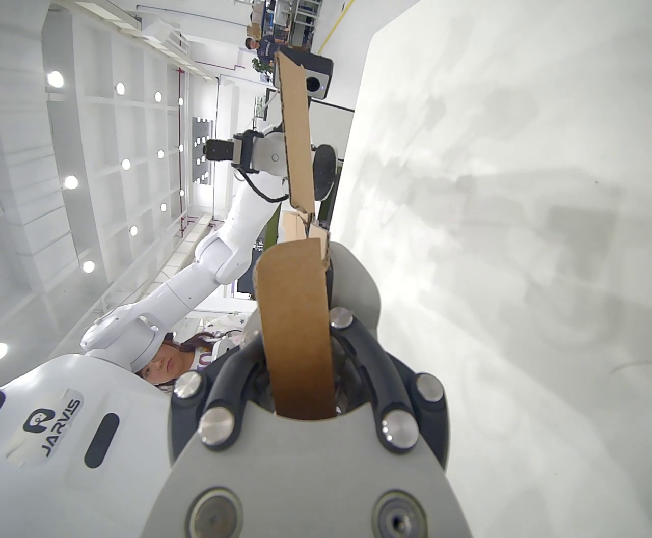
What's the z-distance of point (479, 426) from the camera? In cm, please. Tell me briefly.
Somewhere near 21.2 centimeters.
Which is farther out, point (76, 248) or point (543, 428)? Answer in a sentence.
I'd go with point (76, 248).
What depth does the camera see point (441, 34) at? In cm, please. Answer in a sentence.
It's about 29.4 centimeters away.
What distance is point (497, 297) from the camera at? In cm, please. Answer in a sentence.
It's roughly 20.8 centimeters from the lens.
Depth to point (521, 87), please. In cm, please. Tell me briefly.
Around 19.3 centimeters.
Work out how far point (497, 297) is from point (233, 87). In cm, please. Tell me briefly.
Just about 662.4 centimeters.
